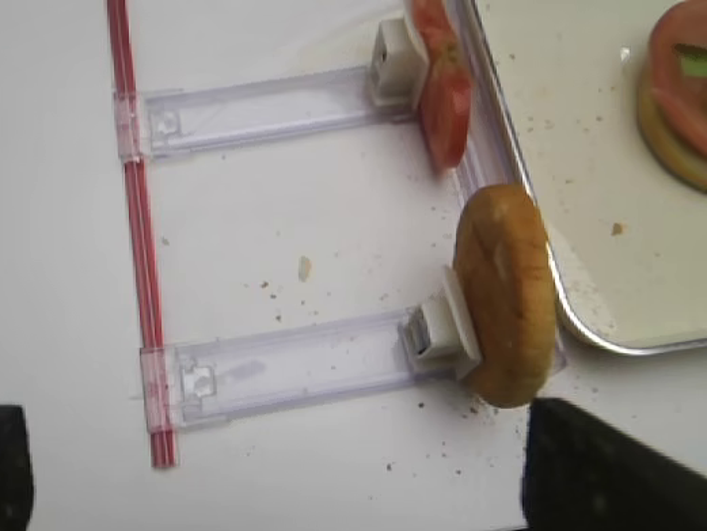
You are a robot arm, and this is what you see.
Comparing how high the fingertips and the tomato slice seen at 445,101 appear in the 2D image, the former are lower.
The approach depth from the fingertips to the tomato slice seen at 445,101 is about 8.1 in.
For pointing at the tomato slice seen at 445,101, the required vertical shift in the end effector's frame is up.
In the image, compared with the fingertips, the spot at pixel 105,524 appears lower.
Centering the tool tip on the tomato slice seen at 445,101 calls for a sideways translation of 3.1 in right.
